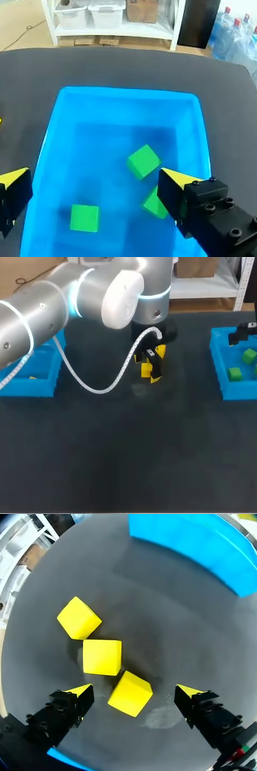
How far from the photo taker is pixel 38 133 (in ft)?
0.811

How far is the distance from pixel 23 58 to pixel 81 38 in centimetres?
130.1

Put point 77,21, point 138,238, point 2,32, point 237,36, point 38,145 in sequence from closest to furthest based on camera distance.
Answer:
point 138,238 → point 38,145 → point 237,36 → point 77,21 → point 2,32

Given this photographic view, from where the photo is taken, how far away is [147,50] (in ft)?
1.147

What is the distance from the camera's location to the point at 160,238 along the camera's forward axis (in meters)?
0.187

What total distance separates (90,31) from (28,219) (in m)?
1.521

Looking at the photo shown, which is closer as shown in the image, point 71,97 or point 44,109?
point 71,97

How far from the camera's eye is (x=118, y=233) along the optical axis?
0.190 m

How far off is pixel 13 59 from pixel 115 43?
4.094 feet

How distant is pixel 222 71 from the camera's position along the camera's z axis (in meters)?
0.339

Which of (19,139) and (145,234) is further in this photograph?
(19,139)

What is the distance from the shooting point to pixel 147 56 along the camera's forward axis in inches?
13.40

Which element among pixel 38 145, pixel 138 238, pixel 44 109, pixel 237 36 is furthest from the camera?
pixel 237 36

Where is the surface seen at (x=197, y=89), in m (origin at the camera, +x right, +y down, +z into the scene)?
(0.131, -0.070, 0.308)

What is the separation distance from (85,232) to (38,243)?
0.200 feet

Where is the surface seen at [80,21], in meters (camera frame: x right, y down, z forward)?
(-0.383, -0.894, 1.243)

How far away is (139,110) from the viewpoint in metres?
0.224

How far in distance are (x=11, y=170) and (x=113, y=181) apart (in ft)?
0.499

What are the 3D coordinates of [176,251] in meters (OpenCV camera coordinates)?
(0.065, 0.154, 0.175)

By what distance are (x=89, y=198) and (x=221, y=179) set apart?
7.49 inches

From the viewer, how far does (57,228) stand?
18.3cm

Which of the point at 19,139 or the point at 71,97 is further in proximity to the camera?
the point at 19,139

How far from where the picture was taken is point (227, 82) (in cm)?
32.4
